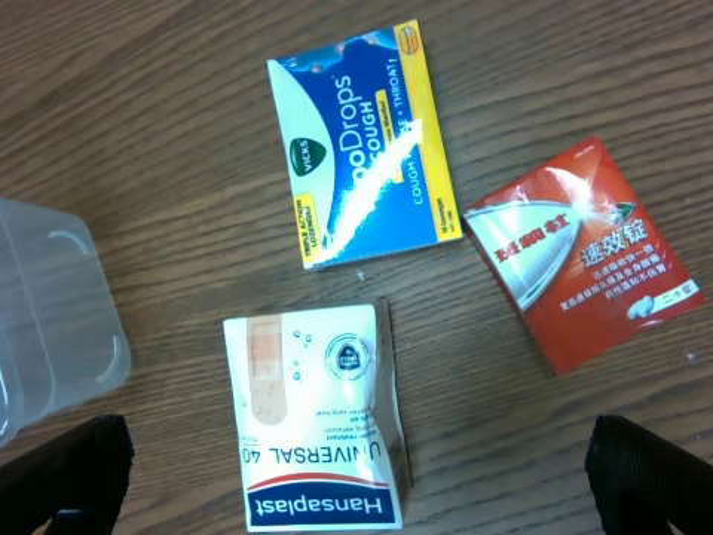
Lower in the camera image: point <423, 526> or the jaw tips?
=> point <423, 526>
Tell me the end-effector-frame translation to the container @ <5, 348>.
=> 155 mm left, then 51 mm down, then 105 mm forward
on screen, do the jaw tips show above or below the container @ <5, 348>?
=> below
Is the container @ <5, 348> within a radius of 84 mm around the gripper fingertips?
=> no
